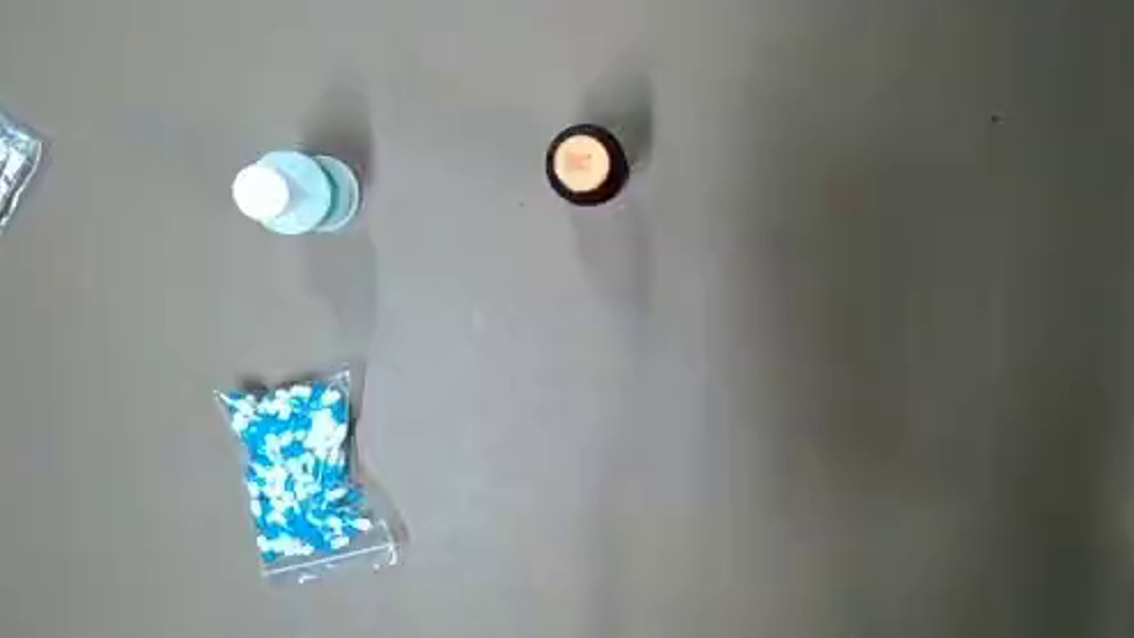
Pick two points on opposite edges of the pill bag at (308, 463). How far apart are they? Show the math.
Physical span ≈ 12.6 cm
Endpoints: (288, 384), (335, 564)
Apparent span = √((335 − 288)² + (564 − 384)²) = 186 px
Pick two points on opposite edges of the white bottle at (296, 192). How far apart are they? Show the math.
Physical span ≈ 4.4 cm
Endpoints: (296, 152), (296, 232)
Apparent span = 232 − 152 = 80 px
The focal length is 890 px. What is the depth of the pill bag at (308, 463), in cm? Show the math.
Depth = focal length × physical span / apparent span = 890 × 12.6 / 186 = 60.3 cm
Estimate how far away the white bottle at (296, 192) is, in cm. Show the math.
Depth = focal length × physical span / apparent span = 890 × 4.4 / 80 = 49.0 cm
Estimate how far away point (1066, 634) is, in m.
0.62
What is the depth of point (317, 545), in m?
0.59
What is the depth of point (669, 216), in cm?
56.3
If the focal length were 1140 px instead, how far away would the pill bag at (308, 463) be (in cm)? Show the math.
Depth = focal length × physical span / apparent span = 1140 × 12.6 / 186 = 77.2 cm
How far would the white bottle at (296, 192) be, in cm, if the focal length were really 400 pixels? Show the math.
Depth = focal length × physical span / apparent span = 400 × 4.4 / 80 = 22.0 cm
